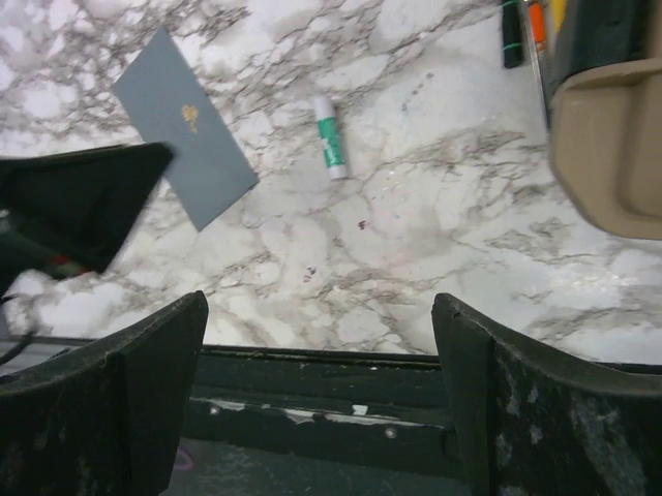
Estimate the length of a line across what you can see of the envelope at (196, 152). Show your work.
Actual size ≈ 22.1 cm
Endpoints: (137, 56), (229, 206)
Size in pixels = √((229 - 137)² + (206 - 56)²) = 176 px
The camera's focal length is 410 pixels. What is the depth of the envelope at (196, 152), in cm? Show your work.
Distance from the camera = focal length × actual size / size in pixels = 410 × 22.1 / 176 = 51.5 cm
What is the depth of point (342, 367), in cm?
46.0
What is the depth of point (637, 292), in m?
0.342
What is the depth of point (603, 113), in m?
0.177
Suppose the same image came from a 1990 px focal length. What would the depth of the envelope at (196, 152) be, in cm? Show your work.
Distance from the camera = focal length × actual size / size in pixels = 1990 × 22.1 / 176 = 249.9 cm
